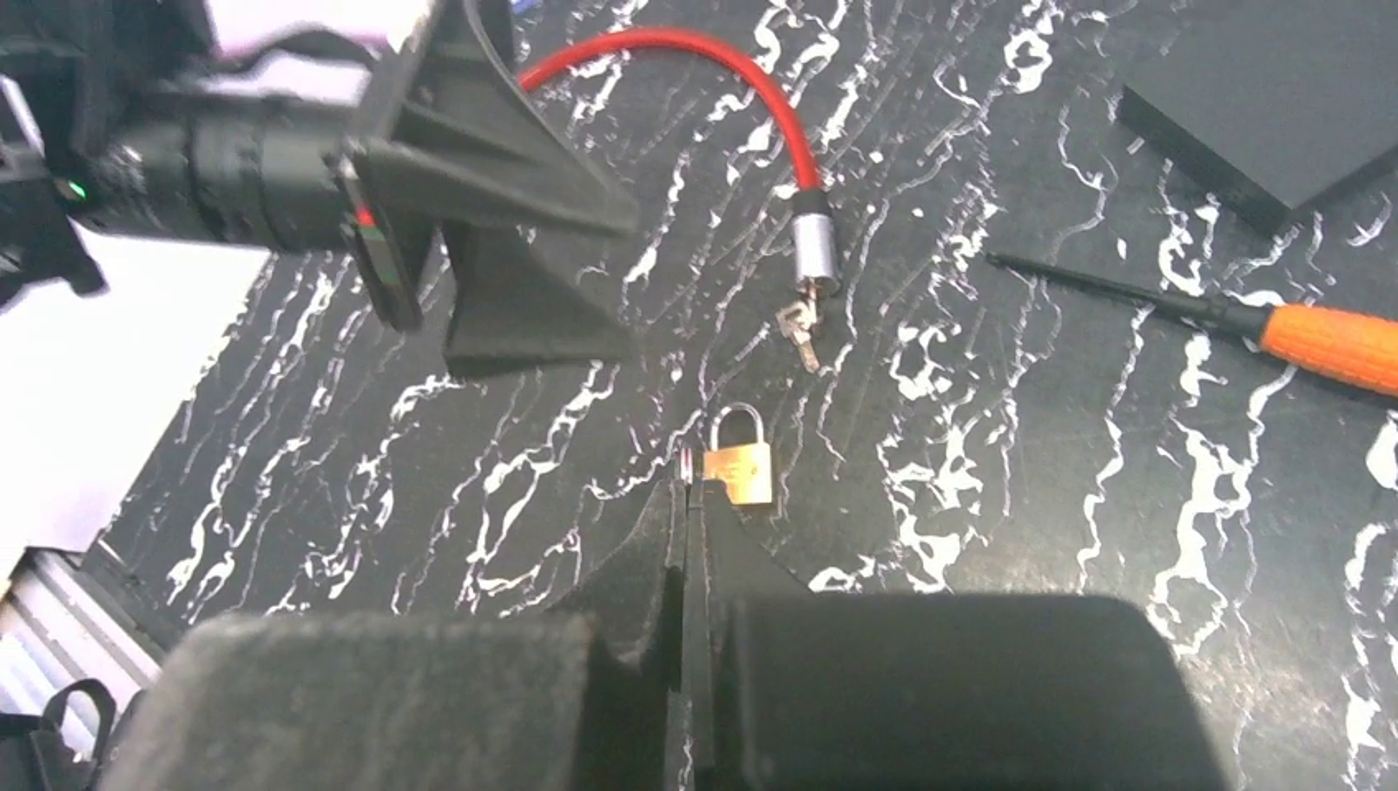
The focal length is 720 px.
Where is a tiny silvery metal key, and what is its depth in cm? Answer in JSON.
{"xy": [802, 335], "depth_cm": 39.2}
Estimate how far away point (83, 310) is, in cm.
58.0
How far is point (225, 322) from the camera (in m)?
0.619
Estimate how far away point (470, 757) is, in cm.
3.0
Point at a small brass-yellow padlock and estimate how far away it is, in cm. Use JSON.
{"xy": [744, 467], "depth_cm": 36.8}
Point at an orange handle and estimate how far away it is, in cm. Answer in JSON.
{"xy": [1326, 348], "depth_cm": 28.0}
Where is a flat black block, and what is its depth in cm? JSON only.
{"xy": [1286, 99], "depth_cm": 31.4}
